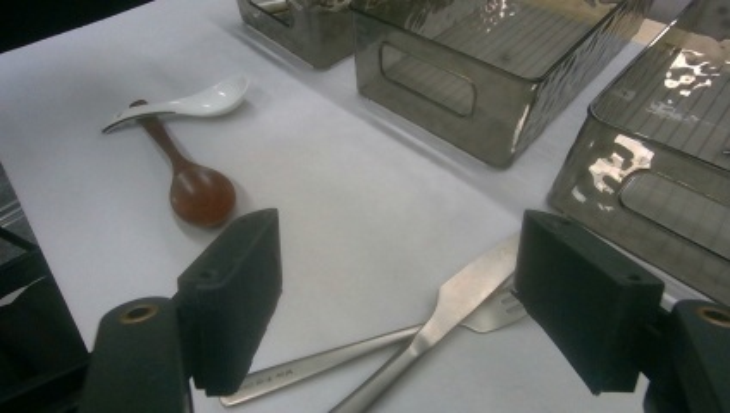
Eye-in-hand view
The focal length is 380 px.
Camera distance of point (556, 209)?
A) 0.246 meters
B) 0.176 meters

A

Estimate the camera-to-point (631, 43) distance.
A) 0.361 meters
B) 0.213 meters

A

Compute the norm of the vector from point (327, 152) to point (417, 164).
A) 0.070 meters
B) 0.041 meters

A

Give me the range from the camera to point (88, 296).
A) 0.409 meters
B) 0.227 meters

B

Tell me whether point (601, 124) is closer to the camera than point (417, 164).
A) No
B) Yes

B

